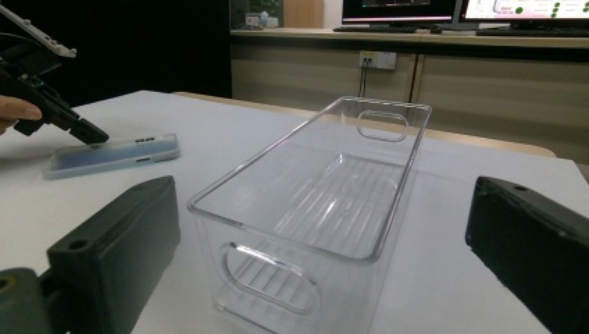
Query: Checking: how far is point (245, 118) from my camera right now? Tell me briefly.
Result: About 0.508 meters from the camera.
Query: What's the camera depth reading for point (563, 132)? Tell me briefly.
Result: 1.282 meters from the camera.
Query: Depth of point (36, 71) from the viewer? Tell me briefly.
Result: Maybe 0.347 meters.
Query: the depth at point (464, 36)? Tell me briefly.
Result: It's roughly 1.231 meters from the lens.
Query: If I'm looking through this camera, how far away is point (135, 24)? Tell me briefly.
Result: Somewhere near 1.019 meters.
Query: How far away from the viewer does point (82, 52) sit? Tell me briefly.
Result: Estimated at 0.895 meters.
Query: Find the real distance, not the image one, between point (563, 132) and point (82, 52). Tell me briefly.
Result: 1.835 meters or so.
